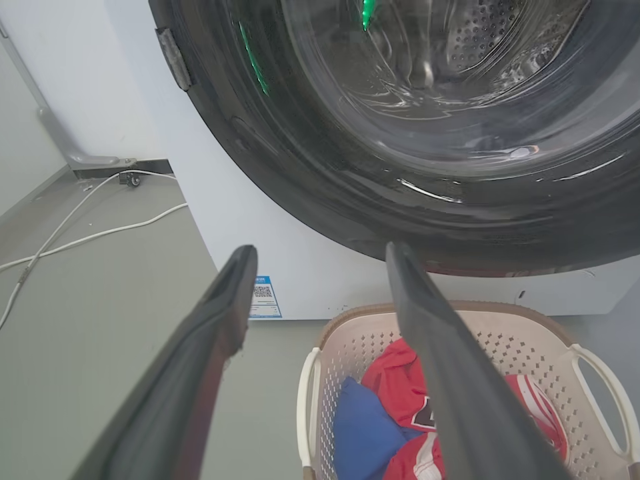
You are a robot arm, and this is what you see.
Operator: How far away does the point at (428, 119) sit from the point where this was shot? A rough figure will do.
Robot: 0.35m
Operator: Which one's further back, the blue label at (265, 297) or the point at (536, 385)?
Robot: the blue label at (265, 297)
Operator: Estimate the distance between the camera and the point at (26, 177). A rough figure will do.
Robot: 0.91m
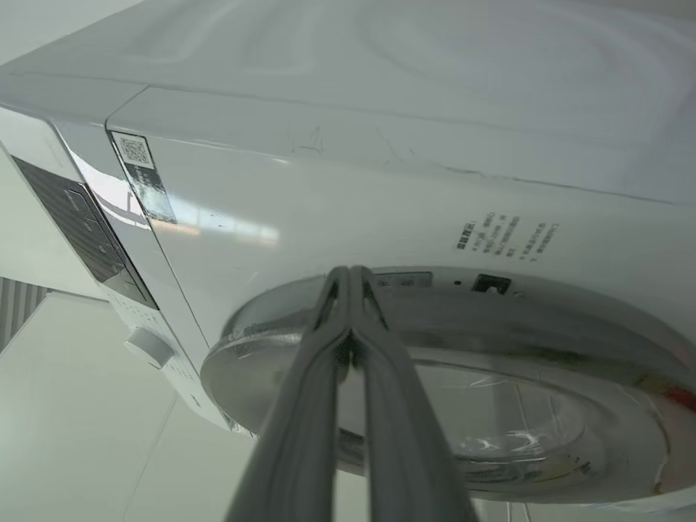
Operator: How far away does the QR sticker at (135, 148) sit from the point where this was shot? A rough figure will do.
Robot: 0.19m
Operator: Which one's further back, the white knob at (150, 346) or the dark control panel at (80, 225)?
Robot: the white knob
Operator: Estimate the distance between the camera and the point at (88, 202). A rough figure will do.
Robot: 0.24m
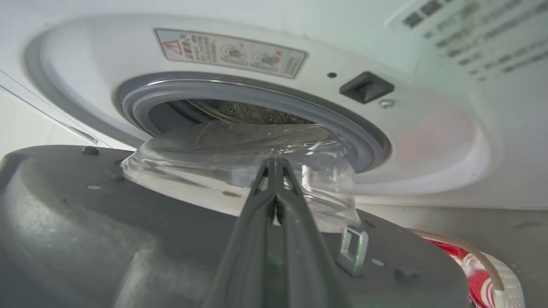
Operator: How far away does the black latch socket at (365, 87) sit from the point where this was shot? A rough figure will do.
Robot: 0.12m
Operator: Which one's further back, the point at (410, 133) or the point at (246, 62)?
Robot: the point at (410, 133)
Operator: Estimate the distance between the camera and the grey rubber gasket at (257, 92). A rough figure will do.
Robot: 0.15m
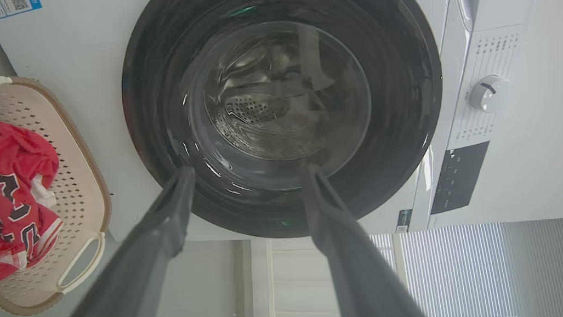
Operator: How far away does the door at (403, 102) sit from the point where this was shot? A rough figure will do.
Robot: 0.42m
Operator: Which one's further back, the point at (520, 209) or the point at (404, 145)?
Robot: the point at (520, 209)
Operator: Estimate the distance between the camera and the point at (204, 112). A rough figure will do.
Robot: 0.49m
